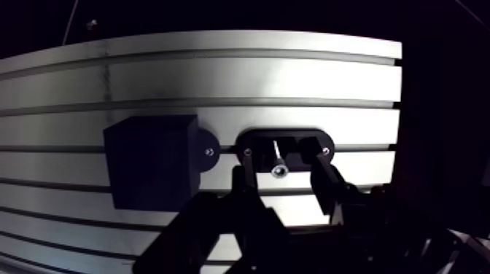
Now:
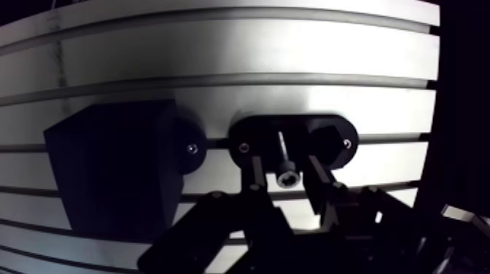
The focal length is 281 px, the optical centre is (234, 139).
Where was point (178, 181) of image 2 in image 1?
[197, 177]
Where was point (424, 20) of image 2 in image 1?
[389, 55]
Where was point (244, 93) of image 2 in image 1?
[249, 112]
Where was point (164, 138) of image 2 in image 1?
[192, 140]
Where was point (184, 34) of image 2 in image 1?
[206, 67]
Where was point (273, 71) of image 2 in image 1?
[270, 96]
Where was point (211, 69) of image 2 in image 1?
[225, 93]
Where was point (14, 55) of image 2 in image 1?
[66, 72]
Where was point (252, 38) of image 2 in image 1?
[256, 71]
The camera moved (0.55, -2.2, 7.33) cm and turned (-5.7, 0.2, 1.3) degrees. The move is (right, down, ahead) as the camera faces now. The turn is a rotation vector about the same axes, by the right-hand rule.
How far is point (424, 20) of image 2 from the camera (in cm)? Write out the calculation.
In image 1: (389, 55)
Lens distortion: too large to triangulate
Depth ≈ 18.3 cm
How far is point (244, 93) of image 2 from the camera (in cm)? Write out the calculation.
In image 1: (249, 112)
Lens distortion: small
Without the rotation = (249, 112) rotated by (5.7, -0.2, -1.3) degrees = (247, 83)
Shift in y = 83 − 93 = -10 px
Pixels from centre = 83 − 139 = -56 px
Depth = (focal length × move down − pixels from centre × move ahead) / shift = (281 × (-2.2) − (-56) × 7.33) / (-10) = (-618.2 − (-410.48)) / (-10) = -207.72 / (-10) = 20.8 cm
